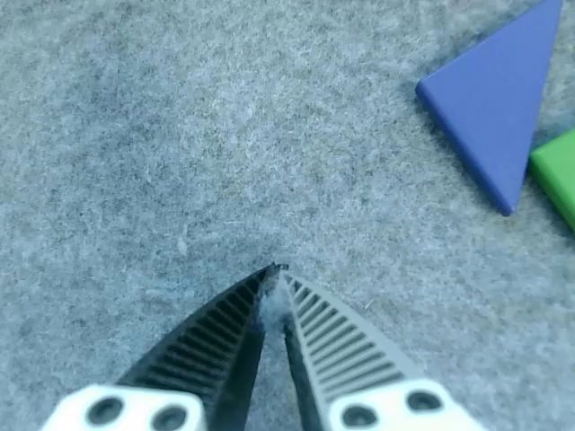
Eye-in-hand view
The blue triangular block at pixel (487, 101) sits 11.2 cm from the camera.
